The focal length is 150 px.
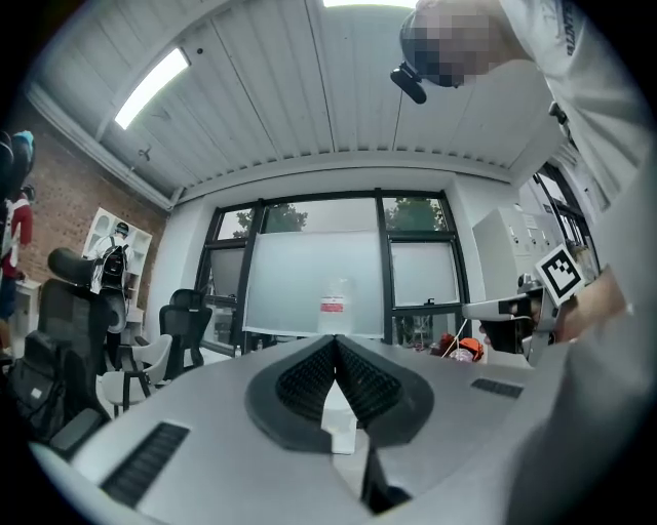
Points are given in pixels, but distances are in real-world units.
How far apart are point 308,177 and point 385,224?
3.599 ft

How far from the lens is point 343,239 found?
5.841ft

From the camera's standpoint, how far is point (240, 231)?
214.0 centimetres

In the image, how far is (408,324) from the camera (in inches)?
58.92

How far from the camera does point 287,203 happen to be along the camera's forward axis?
2.11m

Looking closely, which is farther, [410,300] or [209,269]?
[209,269]

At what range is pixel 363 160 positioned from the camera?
1601 mm

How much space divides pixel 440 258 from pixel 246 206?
2.77 meters

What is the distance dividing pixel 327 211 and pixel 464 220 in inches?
64.63

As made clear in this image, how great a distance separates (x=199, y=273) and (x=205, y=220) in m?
0.84

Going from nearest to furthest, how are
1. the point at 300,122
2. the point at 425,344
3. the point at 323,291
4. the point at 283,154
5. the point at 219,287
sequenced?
1. the point at 323,291
2. the point at 300,122
3. the point at 425,344
4. the point at 283,154
5. the point at 219,287

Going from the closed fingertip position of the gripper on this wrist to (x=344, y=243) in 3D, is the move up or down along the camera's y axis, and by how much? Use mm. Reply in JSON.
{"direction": "up", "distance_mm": 249}

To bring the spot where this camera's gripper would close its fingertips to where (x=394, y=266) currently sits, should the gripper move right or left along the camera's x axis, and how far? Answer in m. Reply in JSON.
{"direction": "right", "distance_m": 0.674}

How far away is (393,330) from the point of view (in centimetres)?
148.9

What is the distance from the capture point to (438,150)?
4.710 feet

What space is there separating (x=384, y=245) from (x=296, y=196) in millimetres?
1373

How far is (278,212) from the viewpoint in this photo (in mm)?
2096

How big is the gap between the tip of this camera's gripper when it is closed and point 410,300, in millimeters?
1629

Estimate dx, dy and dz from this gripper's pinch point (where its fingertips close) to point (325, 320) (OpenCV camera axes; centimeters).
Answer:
(-4.3, 34.1, 86.1)

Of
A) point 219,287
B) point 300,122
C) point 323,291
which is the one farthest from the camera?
point 219,287

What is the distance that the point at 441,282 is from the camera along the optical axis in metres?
1.47

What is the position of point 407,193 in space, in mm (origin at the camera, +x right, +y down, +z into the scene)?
(999, -890, 1830)

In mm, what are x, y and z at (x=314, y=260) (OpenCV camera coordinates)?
(-192, 6, 1763)

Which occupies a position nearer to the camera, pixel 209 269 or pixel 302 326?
pixel 302 326

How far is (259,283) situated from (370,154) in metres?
2.07

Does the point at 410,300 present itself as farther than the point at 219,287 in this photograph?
No

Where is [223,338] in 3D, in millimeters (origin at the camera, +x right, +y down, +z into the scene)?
(-1478, 1078, 1729)
